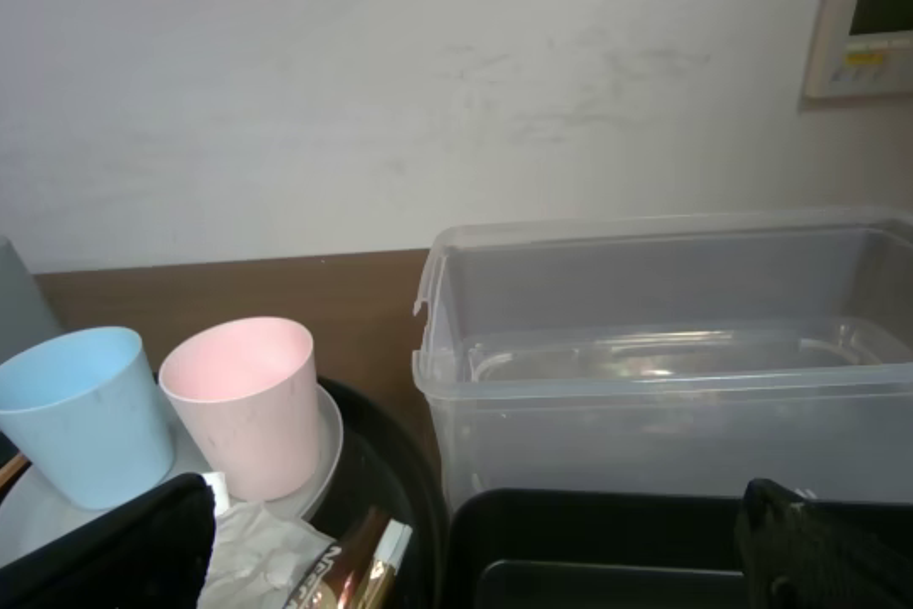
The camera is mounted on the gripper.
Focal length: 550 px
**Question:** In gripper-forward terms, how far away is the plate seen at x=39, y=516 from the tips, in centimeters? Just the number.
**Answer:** 15.3

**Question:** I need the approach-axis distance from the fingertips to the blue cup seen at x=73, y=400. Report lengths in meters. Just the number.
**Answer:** 0.145

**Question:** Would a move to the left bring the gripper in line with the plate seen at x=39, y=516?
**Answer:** yes

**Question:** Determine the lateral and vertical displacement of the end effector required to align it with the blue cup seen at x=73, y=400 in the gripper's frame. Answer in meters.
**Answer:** left by 0.192, down by 0.079

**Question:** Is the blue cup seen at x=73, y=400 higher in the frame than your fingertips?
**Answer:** yes

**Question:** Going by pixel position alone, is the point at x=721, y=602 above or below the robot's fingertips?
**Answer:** below

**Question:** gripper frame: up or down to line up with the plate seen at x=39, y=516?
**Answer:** down

